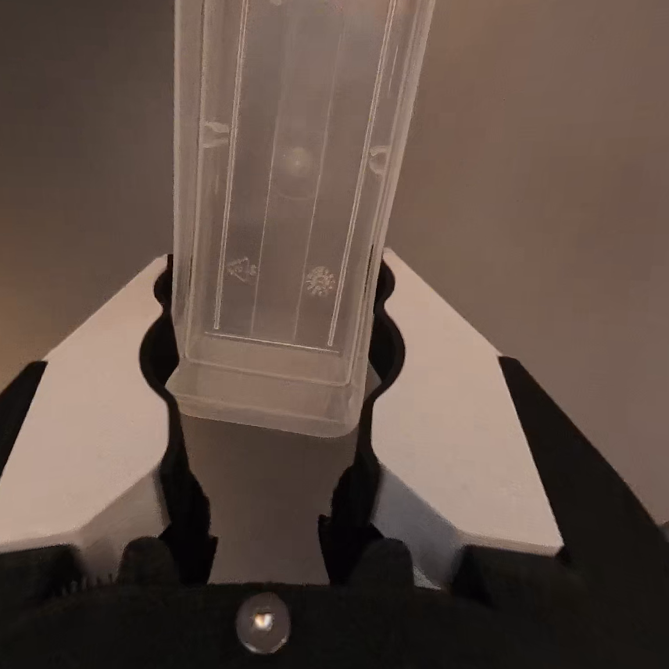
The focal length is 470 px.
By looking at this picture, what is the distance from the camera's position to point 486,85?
0.565ft

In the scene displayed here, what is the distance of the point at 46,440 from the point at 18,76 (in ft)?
0.551

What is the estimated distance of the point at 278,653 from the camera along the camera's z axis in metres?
0.051

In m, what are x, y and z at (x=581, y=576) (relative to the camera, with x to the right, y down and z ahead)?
(0.029, 0.029, 0.065)

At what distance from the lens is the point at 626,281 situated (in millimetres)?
200

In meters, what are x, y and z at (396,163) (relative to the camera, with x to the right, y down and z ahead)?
(0.015, -0.046, 0.123)

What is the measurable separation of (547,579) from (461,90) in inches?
6.43

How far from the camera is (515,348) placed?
20.8cm

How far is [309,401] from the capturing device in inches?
5.42

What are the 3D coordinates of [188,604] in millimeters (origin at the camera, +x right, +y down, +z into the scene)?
(-17, 29, 53)

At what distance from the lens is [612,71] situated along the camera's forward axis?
17.3 cm

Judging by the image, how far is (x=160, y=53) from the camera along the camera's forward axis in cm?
16.2

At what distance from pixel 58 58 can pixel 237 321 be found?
12.8 cm

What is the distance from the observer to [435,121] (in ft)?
0.576

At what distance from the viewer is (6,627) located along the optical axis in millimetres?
52
